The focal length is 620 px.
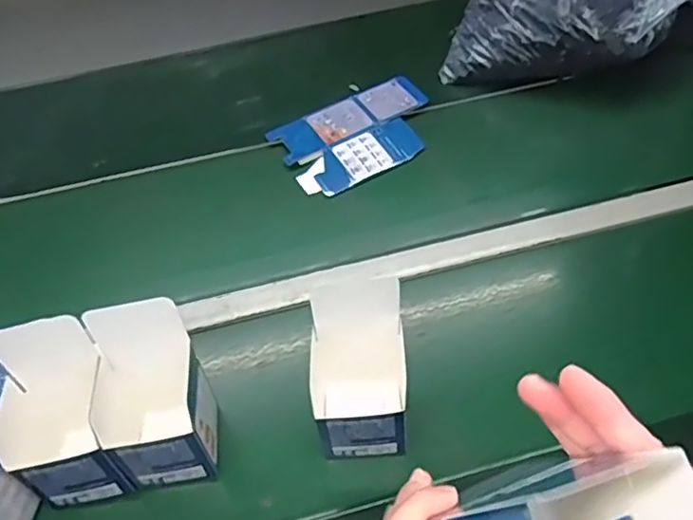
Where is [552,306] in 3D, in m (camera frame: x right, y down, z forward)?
(0.240, 0.054, 0.725)

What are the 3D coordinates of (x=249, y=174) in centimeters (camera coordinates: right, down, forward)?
(-13.7, -12.1, 87.5)

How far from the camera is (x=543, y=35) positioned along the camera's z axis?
2.853ft

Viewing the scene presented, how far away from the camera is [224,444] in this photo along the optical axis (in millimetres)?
659

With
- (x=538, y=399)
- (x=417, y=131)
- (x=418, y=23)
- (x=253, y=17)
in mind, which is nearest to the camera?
(x=538, y=399)

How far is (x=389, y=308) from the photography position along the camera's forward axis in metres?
0.575

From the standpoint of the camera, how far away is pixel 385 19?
3.454 feet

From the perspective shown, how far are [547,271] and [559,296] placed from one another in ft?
0.124

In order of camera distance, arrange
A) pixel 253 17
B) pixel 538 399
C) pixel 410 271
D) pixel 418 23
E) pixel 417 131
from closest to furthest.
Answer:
pixel 538 399, pixel 410 271, pixel 417 131, pixel 418 23, pixel 253 17

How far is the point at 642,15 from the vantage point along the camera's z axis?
2.744 feet

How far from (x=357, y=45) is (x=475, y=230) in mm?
405

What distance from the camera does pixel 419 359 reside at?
67.6cm

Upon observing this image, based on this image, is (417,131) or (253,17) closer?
(417,131)

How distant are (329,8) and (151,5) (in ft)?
2.532

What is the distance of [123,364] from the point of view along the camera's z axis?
59.7 cm

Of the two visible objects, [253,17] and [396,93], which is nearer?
[396,93]

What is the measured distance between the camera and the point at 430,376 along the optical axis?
2.200 ft

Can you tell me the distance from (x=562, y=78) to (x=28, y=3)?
1998mm

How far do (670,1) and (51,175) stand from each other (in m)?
0.883

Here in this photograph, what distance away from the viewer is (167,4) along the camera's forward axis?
2.322 meters

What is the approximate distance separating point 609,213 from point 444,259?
0.213 metres

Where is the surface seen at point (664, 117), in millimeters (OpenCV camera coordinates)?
(493, -222, 965)

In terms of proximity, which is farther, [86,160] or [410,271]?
[86,160]
